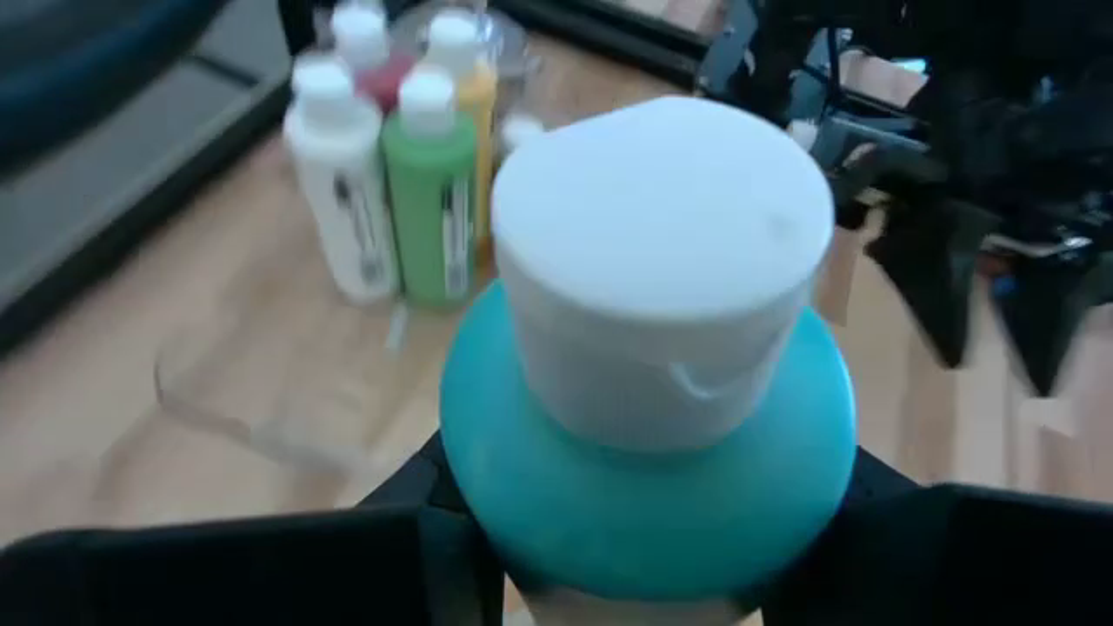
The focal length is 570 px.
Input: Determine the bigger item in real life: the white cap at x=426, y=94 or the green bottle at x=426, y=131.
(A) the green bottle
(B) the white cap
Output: A
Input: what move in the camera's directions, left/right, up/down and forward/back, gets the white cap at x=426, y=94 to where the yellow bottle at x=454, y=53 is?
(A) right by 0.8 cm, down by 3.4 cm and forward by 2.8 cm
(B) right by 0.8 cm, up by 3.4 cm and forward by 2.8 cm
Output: B
